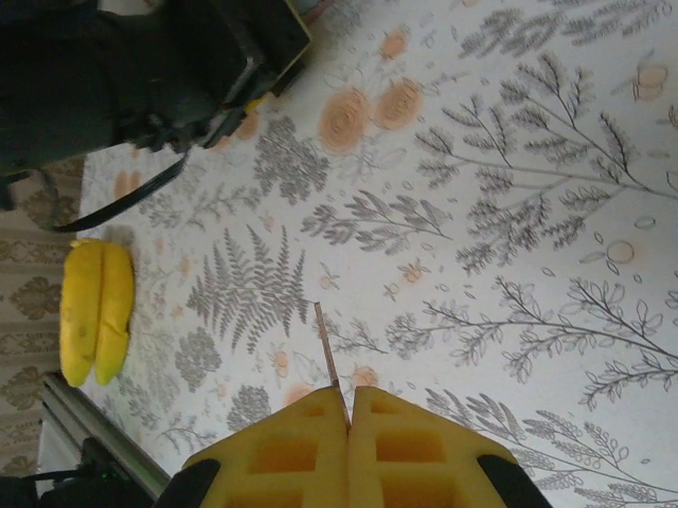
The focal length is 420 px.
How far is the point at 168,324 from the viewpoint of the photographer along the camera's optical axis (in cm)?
39.9

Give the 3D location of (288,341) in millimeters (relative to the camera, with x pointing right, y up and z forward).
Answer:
(-37, -61, 286)

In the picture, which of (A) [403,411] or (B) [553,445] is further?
(B) [553,445]

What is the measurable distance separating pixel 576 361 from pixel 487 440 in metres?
0.127

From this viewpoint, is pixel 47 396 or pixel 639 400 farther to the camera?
pixel 47 396

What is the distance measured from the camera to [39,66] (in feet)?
0.506

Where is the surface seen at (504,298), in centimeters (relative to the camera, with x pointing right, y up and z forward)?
(7.5, -2.1, 19.1)

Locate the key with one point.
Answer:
(327, 344)

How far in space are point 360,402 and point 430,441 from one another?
0.017 metres

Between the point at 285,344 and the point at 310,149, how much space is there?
136mm

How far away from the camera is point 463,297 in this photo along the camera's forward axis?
0.671 feet

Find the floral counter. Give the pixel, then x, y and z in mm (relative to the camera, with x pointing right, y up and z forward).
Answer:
(509, 212), at (78, 19, 193)

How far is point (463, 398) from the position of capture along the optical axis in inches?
7.91

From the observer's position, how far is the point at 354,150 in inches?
10.19

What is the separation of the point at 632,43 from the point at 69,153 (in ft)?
0.781

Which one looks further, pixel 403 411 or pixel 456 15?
pixel 456 15

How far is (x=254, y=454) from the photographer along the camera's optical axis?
6.7cm

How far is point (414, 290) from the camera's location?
0.223 metres

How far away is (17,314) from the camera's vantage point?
622 millimetres
